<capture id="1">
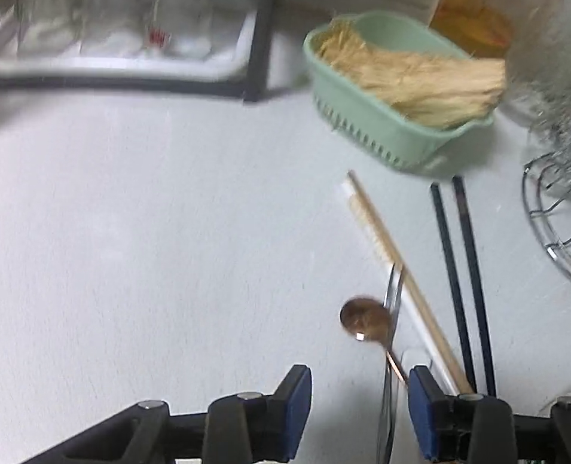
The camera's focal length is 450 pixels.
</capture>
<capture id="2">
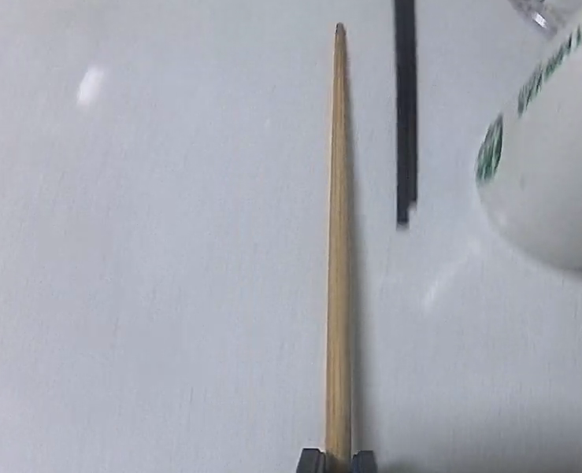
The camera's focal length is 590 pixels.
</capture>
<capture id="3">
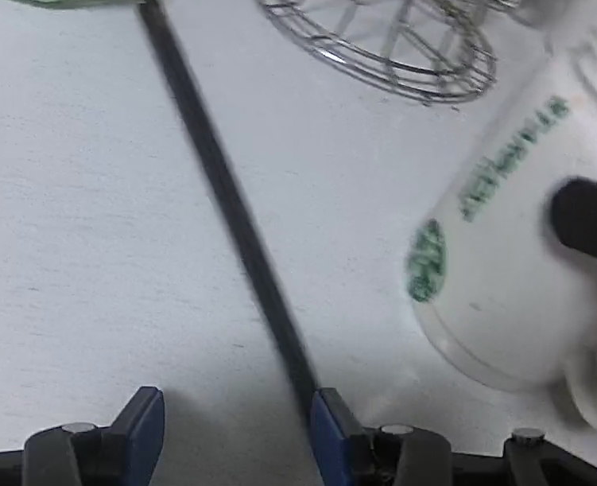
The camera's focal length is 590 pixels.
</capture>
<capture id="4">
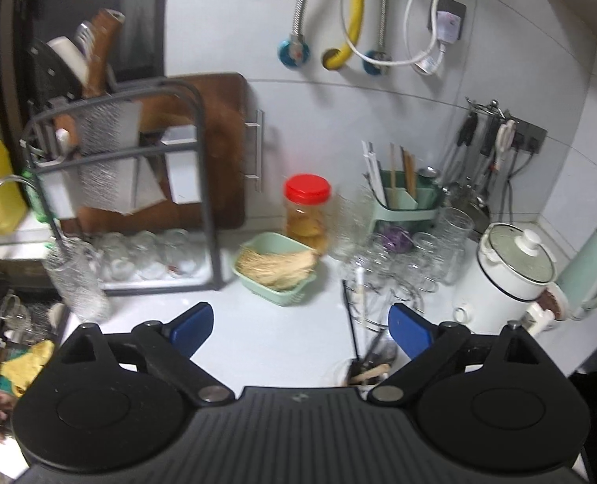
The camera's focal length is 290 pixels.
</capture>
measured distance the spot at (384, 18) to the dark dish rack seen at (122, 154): 49.0 cm.
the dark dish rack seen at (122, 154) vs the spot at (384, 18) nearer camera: The dark dish rack seen at (122, 154).
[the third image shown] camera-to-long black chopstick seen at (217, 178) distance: 24.0 cm.
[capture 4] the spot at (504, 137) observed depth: 48.0 cm.
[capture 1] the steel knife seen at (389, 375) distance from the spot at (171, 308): 13.3 cm.
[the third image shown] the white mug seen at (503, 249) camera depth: 18.3 cm.
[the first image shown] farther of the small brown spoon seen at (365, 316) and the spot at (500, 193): The spot at (500, 193).
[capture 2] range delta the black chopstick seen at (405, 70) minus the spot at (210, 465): 11.5 cm.
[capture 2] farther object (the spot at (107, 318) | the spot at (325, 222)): The spot at (325, 222).
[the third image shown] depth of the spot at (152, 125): 24.7 cm.
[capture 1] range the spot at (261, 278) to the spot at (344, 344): 6.3 cm.
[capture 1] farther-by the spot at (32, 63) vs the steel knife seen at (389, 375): 8.2 cm.
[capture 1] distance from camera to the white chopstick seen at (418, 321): 26.9 cm.
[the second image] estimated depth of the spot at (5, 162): 22.8 cm.
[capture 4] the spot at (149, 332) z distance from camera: 8.9 cm.
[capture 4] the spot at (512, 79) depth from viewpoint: 52.2 cm.
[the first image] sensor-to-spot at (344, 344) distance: 25.5 cm.
